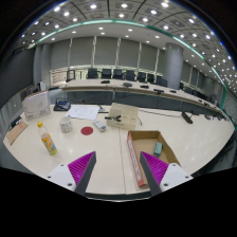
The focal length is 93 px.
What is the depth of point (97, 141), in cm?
55.4
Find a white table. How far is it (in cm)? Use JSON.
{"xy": [111, 148], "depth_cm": 51.5}
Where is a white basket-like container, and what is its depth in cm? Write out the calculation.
Position in the image: (124, 114)
Endpoints: (108, 113), (137, 119)
Apparent size = sqrt((137 - 108)^2 + (119 - 113)^2) = 30 px
Physical size ≈ 23.6 cm
Depth = focal length * physical size / apparent size = 93 * 23.6 / 30 = 73.2 cm
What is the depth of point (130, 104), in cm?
228.6
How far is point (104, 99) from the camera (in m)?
2.29
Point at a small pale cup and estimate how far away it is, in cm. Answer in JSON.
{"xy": [66, 124], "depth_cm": 54.4}
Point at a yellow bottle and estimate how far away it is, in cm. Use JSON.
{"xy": [48, 141], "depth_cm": 34.9}
